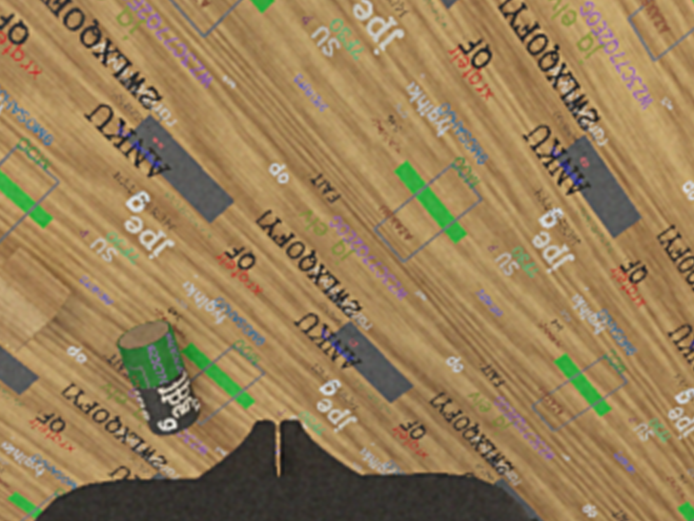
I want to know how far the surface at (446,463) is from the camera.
Roughly 42.2 centimetres.
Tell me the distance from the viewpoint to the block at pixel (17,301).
Roughly 29.4 centimetres.
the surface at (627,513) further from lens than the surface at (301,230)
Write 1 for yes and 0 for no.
1
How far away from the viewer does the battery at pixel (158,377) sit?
Roughly 33.0 centimetres.
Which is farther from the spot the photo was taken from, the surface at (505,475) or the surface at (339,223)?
The surface at (505,475).
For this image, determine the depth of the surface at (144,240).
Roughly 33.3 centimetres.
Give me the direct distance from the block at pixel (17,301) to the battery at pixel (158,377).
Roughly 8.6 centimetres.
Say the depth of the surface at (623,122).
Roughly 35.1 centimetres.
